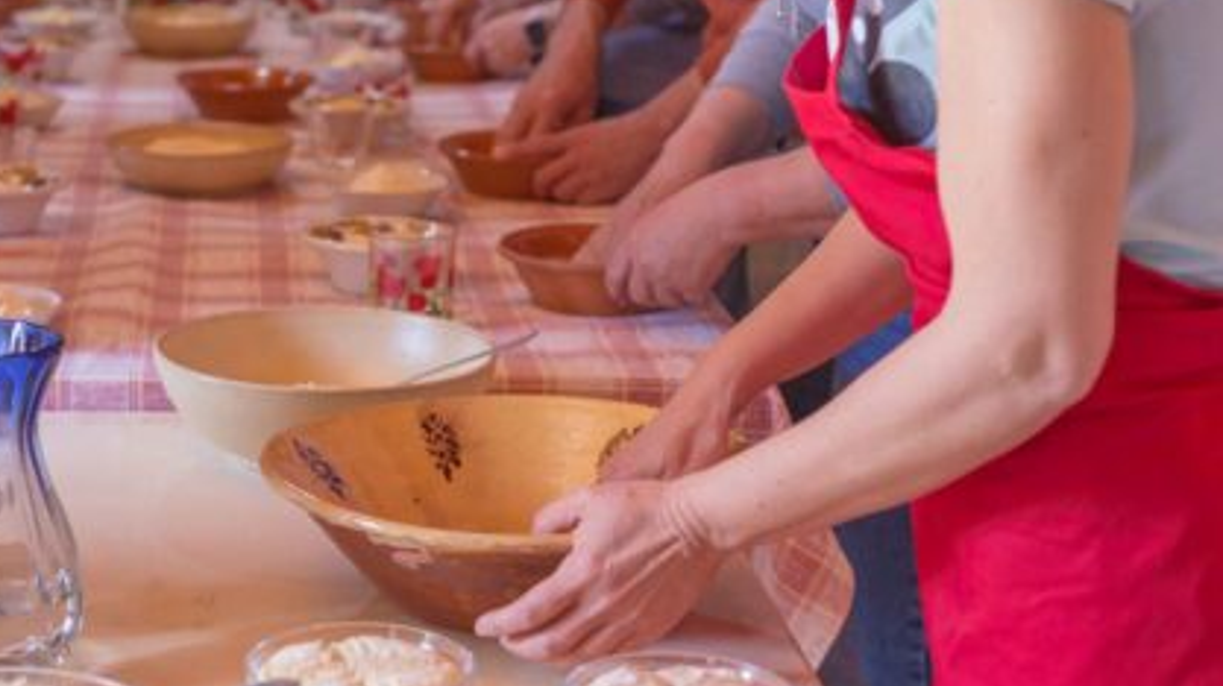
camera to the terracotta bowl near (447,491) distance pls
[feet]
I'd estimate 7.0 ft.
